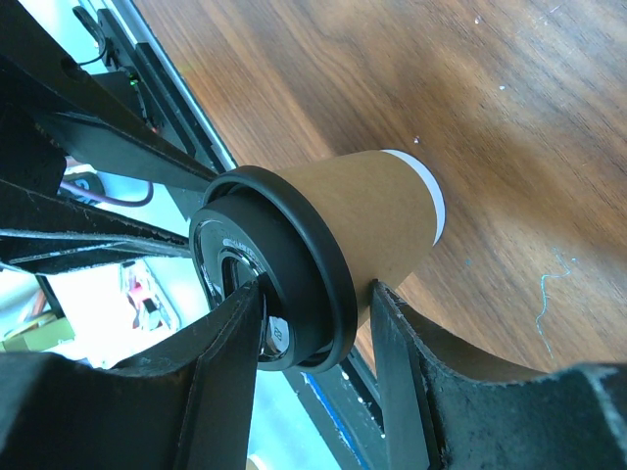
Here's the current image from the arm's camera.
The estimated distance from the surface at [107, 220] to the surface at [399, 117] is 14.0 cm.
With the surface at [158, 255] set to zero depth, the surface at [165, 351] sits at -10.9 cm.
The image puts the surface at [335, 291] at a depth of 12.6 cm.
